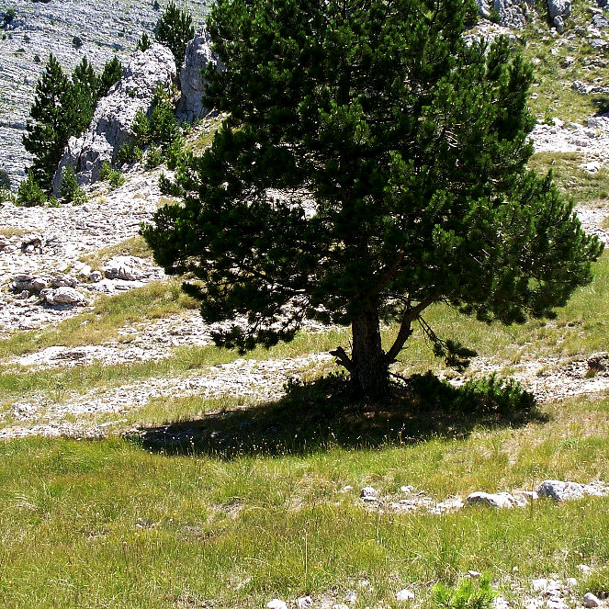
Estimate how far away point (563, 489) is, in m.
10.63
